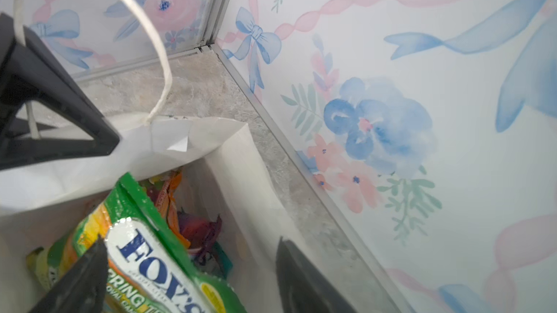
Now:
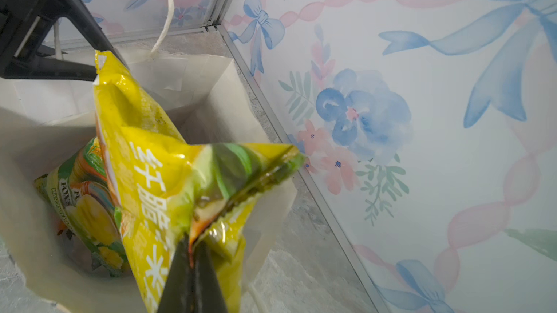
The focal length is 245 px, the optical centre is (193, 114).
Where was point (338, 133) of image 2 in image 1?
[352, 146]
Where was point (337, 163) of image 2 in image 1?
[355, 179]
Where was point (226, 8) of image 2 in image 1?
[218, 26]
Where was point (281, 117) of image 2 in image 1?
[288, 132]
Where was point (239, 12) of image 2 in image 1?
[231, 29]
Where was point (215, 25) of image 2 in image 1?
[209, 44]
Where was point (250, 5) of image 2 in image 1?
[242, 21]
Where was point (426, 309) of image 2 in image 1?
out of view
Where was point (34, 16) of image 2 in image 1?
moved
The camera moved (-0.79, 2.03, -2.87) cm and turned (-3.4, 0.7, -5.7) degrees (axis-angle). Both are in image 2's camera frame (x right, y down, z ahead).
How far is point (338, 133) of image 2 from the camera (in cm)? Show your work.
Match in image 1: (352, 146)
Lens distortion: small
Without the rotation = (352, 146) rotated by (3.4, -0.7, 5.7) degrees = (343, 146)
Disparity in y = 146 - 133 = 13 px
Pixels from centre = 146 - 114 = 32 px
Depth = (focal length * move down - pixels from centre * move ahead) / disparity = (245 * 2.03 - 32 * (-2.87)) / 13 = (497.35 - (-91.84)) / 13 = 589.19 / 13 = 45.3 cm
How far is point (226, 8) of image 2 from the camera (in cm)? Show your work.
Match in image 1: (218, 26)
Lens distortion: small, but non-square pixels can throw off triangulation
Depth by eye ≈ 65.3 cm
